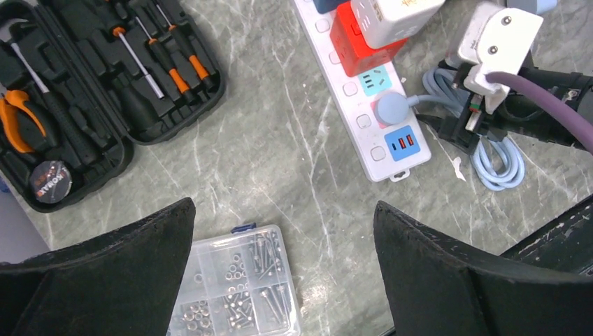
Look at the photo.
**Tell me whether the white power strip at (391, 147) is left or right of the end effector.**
right

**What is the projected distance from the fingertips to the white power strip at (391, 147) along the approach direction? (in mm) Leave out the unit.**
167

